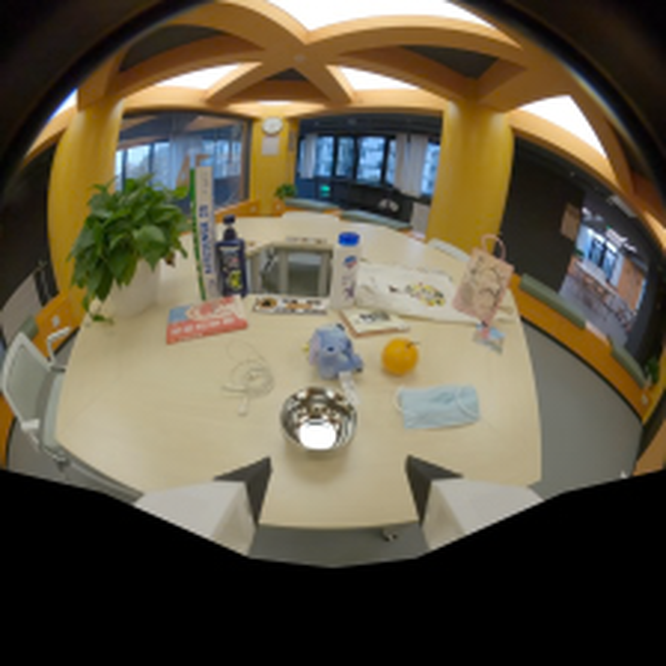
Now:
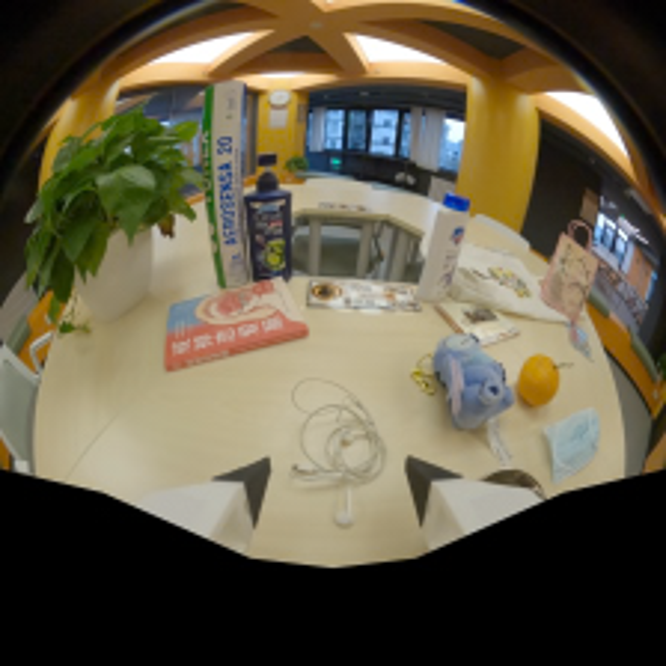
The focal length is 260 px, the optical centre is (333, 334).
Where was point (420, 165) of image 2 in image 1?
[404, 191]
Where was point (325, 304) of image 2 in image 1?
[264, 311]
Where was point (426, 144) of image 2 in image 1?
[410, 170]
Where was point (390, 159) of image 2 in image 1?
[375, 186]
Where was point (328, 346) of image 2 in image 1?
[258, 333]
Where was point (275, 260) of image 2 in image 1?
[235, 283]
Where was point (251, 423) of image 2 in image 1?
[207, 367]
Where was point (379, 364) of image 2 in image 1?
[284, 343]
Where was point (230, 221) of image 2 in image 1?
[208, 258]
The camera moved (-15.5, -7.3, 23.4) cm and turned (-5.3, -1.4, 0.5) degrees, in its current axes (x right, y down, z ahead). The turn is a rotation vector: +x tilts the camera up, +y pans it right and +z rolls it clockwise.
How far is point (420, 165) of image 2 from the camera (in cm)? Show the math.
Same point in image 1: (404, 191)
Lens distortion: too large to triangulate
Depth ~ 369.0 cm
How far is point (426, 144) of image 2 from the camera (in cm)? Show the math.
Same point in image 1: (410, 170)
Lens distortion: too large to triangulate
Depth ~ 337.1 cm
